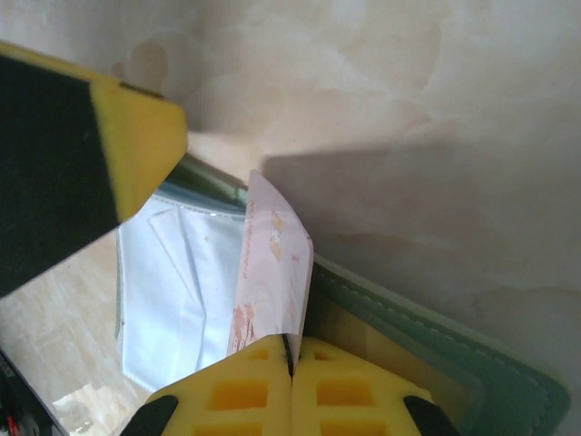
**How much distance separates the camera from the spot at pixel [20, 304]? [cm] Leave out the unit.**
30.6

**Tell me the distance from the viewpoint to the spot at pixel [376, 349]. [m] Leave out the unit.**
0.099

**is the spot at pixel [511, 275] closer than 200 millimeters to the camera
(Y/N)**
Y

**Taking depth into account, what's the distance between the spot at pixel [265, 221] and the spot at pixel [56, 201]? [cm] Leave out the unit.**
5.2

